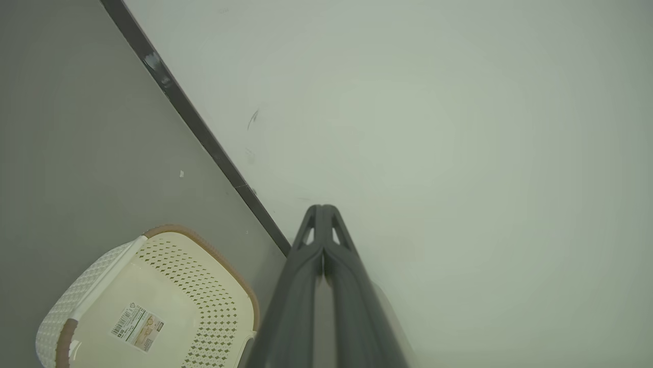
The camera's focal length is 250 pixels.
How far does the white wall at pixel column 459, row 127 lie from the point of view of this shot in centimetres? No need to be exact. ~50 cm
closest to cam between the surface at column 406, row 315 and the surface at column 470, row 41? the surface at column 470, row 41
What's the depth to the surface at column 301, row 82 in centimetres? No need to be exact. ~51 cm
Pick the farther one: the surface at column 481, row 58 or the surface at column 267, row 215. the surface at column 267, row 215
